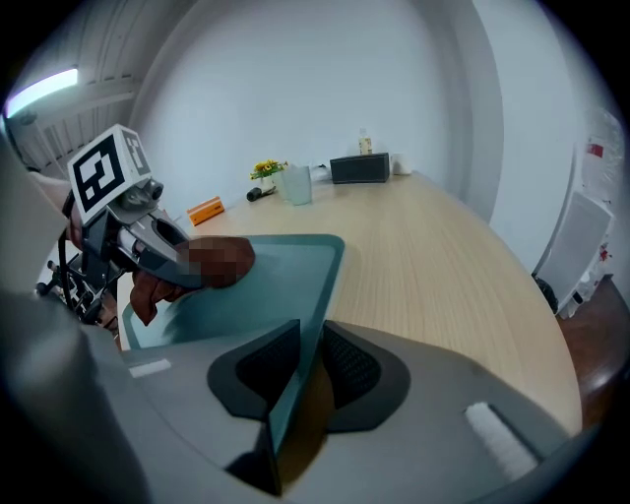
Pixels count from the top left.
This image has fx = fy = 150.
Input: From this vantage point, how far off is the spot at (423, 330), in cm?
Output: about 8.8 cm
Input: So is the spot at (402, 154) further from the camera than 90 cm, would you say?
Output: no
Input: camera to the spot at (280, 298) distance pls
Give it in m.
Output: about 0.144 m
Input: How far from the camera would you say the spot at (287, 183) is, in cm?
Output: about 37.9 cm
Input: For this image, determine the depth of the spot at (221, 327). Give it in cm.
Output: about 12.3 cm
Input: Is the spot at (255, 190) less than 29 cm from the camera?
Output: no
